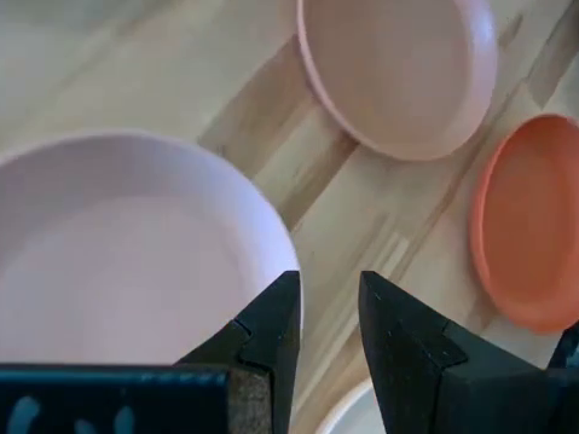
Input: What's the camera depth reading for the spot at (x=88, y=306)?
1) 21.7 cm 2) 69.4 cm 3) 124.0 cm 4) 38.8 cm
Output: 1
Input: Seen from the camera, which is farther off, the spot at (x=253, y=142) or the spot at (x=85, y=250)?
1) the spot at (x=85, y=250) 2) the spot at (x=253, y=142)
Output: 2
Input: the depth at the spot at (x=501, y=22)?
1) 351.7 cm 2) 164.4 cm 3) 35.9 cm 4) 76.8 cm
Output: 3
Input: So how far away from us is the spot at (x=214, y=145) in this picture?
1) 50.4 cm 2) 24.6 cm
Output: 2
Input: Compute the depth of the spot at (x=156, y=311) in camera coordinates.
1) 23.2 cm 2) 48.0 cm 3) 99.4 cm 4) 205.7 cm
Output: 1
Input: Give me the depth of the spot at (x=82, y=156).
1) 44.3 cm 2) 10.4 cm 3) 21.5 cm 4) 5.1 cm
Output: 3
